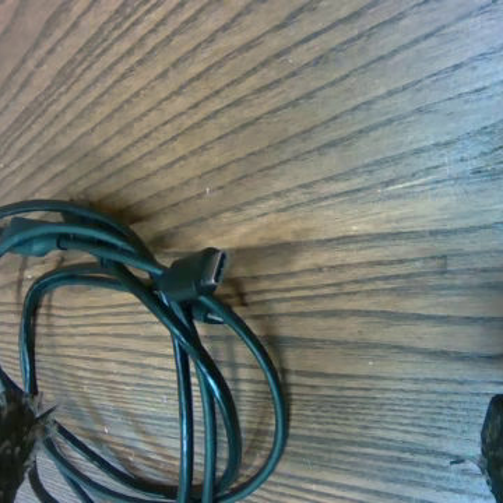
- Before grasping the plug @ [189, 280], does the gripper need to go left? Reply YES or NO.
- YES.
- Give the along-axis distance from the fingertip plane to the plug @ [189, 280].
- 5 cm.
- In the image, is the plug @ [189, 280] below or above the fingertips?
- Above.
